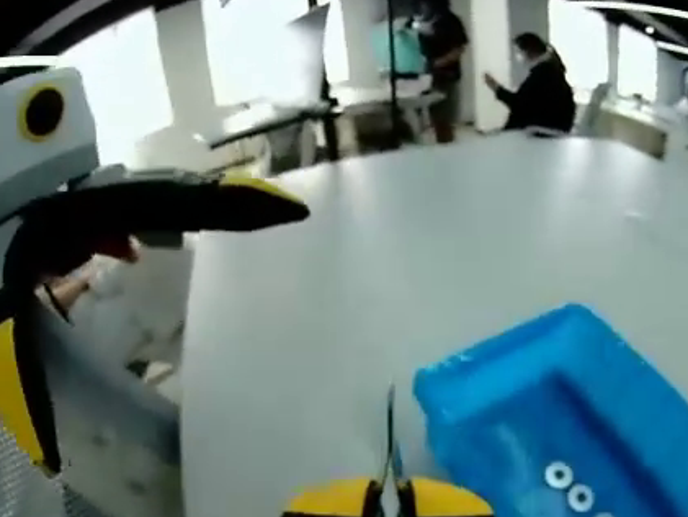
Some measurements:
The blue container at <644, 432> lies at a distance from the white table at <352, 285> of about 26.7 cm.
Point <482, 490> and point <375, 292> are 20.8 cm apart.
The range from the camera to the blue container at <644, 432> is 12.1 cm.
